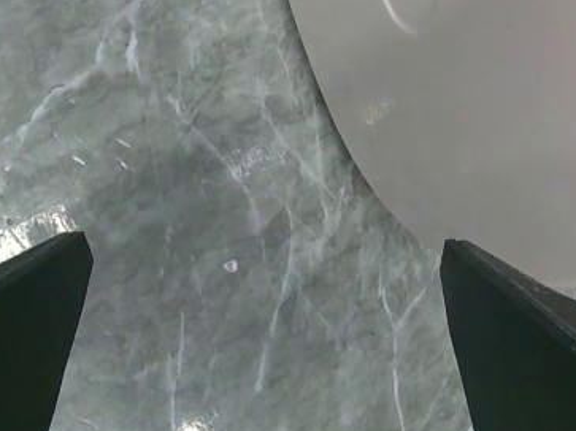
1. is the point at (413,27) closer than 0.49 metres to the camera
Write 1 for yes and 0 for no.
1
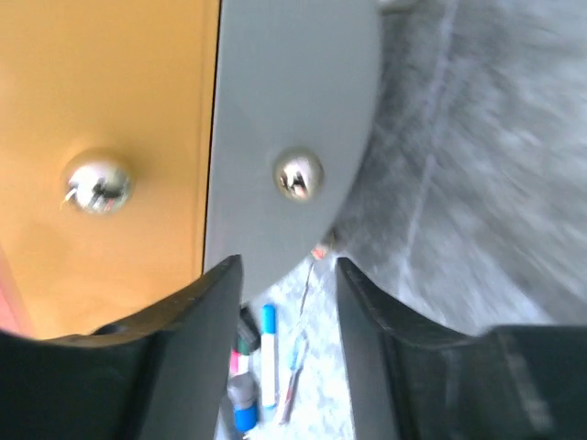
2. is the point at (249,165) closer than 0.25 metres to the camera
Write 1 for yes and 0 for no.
1
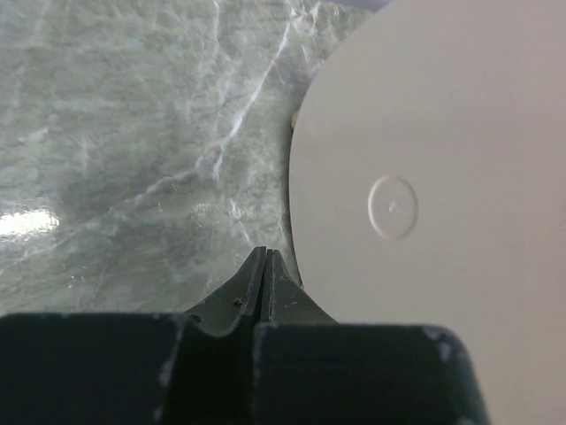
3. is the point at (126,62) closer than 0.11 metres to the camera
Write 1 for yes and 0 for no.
0
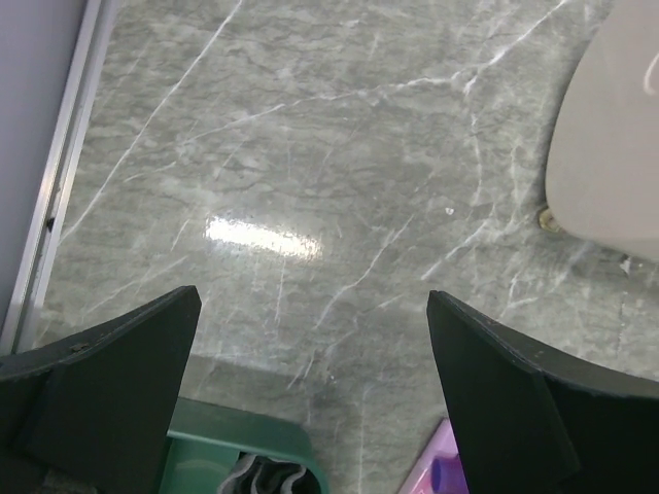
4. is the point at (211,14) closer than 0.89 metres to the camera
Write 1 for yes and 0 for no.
1
